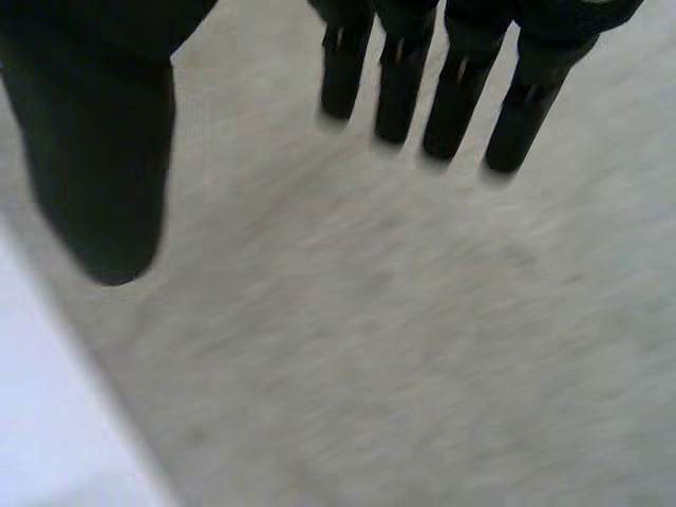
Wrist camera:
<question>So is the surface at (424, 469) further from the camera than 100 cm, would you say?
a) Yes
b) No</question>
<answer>b</answer>
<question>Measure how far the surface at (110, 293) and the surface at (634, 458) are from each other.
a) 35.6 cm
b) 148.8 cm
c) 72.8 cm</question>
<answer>c</answer>
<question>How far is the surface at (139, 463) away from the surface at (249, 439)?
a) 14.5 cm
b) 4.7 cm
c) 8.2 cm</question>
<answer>a</answer>
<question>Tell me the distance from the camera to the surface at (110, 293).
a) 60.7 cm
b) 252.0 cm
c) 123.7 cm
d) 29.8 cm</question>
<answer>a</answer>
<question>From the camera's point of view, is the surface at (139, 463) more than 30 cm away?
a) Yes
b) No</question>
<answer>a</answer>
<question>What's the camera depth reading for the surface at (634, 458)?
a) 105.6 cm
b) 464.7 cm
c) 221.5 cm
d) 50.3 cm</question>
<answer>d</answer>
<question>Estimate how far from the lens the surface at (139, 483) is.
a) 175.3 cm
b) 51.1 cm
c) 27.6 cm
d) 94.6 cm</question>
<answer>b</answer>
